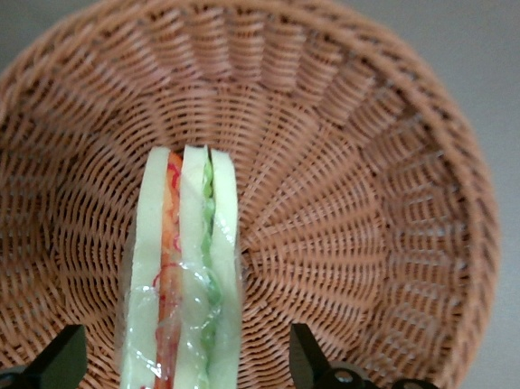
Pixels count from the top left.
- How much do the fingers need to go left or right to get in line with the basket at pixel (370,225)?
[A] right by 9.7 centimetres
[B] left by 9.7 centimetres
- A
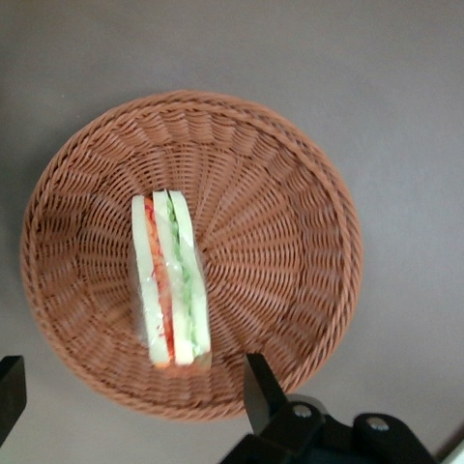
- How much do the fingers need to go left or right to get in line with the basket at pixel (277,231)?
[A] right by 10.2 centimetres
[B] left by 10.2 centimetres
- A
